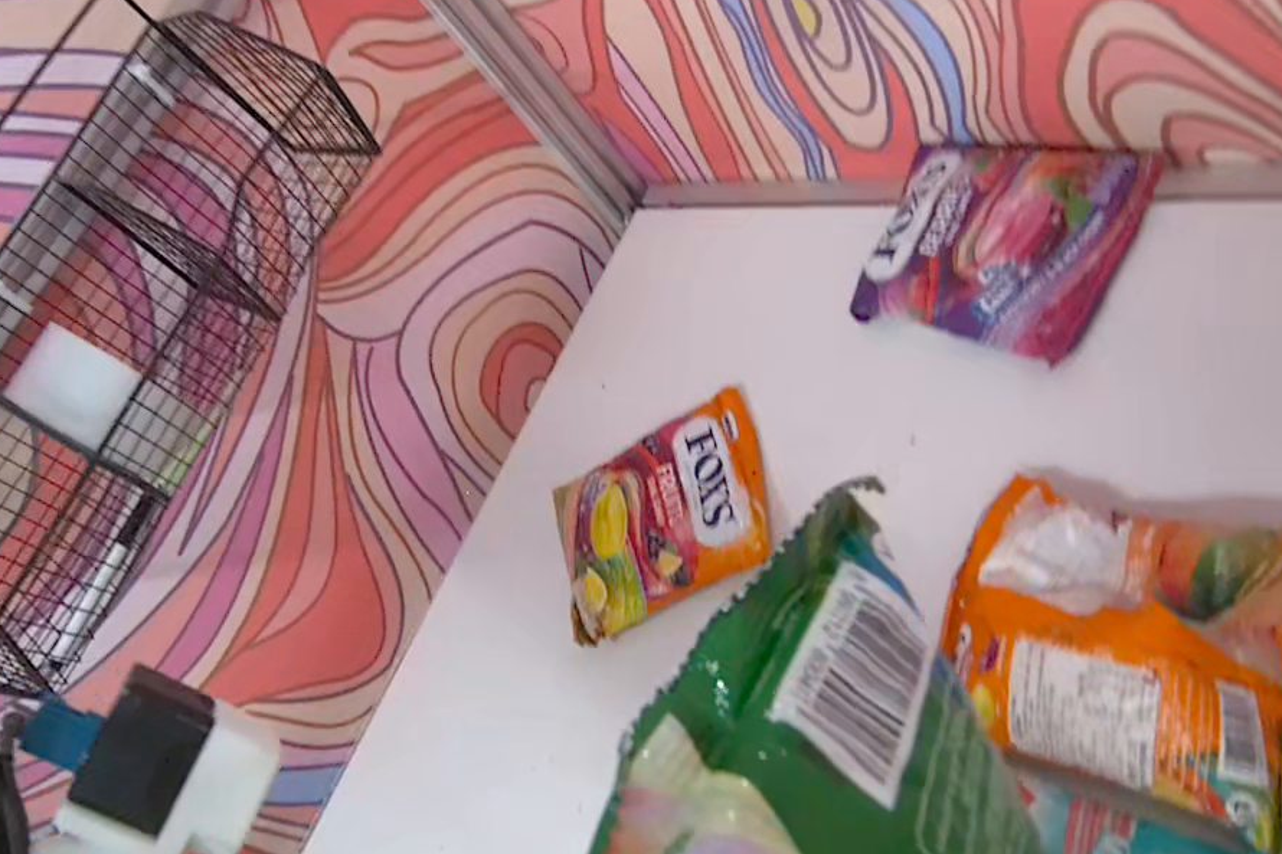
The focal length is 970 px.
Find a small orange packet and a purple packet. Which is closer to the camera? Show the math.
Small orange packet: at (664, 523), depth ≈ 62.4 cm
Purple packet: at (1010, 229), depth ≈ 56.6 cm
Comparison: 56.6 < 62.4
Closer: purple packet
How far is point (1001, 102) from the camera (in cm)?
60.9
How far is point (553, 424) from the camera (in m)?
0.797
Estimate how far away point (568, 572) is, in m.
0.697
